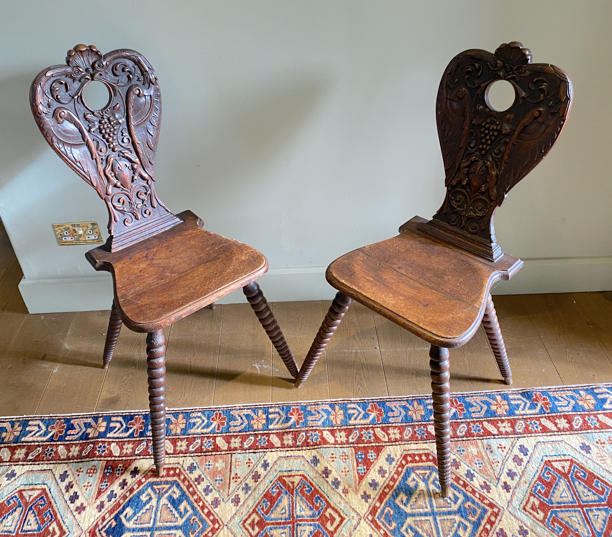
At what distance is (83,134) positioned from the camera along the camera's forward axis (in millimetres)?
1260

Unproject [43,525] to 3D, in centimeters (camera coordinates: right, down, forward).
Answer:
(-68, 67, 123)

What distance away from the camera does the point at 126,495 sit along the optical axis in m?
1.29

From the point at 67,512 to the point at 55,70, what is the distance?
3.75 feet

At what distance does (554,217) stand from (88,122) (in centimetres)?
159

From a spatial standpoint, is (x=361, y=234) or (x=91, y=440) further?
(x=361, y=234)

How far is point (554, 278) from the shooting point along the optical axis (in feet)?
6.19

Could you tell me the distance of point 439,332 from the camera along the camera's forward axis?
43.2 inches

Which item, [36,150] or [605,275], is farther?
[605,275]

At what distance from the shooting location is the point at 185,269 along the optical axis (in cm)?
129

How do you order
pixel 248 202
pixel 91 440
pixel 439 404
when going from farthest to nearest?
pixel 248 202, pixel 91 440, pixel 439 404

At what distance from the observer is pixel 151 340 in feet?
3.88

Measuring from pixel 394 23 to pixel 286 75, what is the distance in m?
0.34

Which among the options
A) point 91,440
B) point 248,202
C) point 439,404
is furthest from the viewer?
point 248,202

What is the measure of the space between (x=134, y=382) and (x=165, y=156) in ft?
2.51

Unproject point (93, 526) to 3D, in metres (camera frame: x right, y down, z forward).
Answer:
(-0.55, 0.67, 1.23)

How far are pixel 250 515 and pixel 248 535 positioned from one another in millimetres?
49

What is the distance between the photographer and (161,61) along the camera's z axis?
1.40 metres

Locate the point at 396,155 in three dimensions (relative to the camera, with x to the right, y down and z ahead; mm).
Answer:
(304, -379, 1591)

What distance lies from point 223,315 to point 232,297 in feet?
0.27

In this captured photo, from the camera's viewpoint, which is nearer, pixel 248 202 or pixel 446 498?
pixel 446 498

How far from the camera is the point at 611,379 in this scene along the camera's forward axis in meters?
1.57

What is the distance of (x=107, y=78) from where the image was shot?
1.26 m
